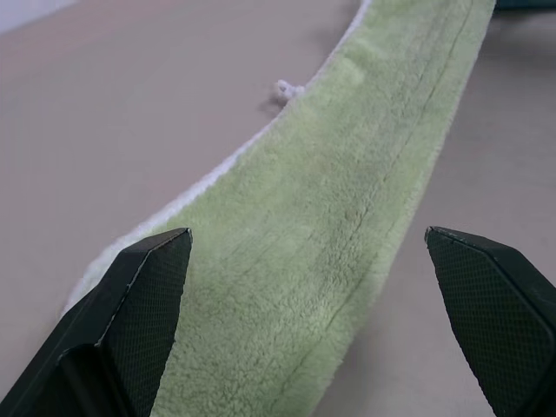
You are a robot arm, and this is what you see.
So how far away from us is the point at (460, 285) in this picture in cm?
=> It's roughly 8.5 cm from the lens.
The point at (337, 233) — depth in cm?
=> Roughly 14.7 cm.
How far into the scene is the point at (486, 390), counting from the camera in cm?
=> That's 7.3 cm.
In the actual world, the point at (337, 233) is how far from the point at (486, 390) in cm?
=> Straight line: 8.2 cm.
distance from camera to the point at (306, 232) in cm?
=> Close to 14.7 cm.
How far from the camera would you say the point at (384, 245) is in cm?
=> 14.5 cm.
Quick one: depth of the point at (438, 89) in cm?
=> Approximately 20.8 cm.
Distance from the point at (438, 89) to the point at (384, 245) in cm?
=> Looks like 12.1 cm.
